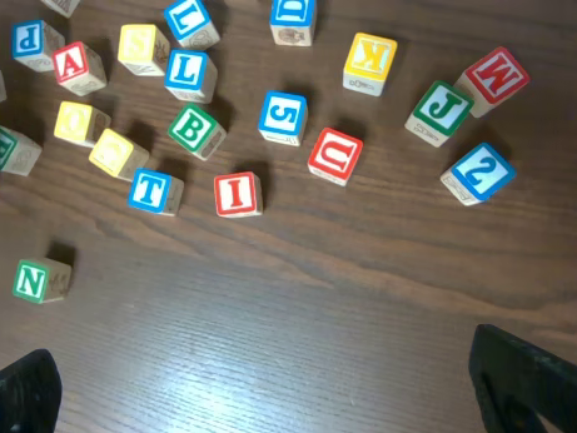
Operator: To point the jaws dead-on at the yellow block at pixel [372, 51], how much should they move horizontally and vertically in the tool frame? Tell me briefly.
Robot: Shift 84 millimetres right and 63 millimetres up.
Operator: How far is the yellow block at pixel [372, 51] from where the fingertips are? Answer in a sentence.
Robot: Measured at the fingertips, my distance to the yellow block at pixel [372, 51] is 258 millimetres.
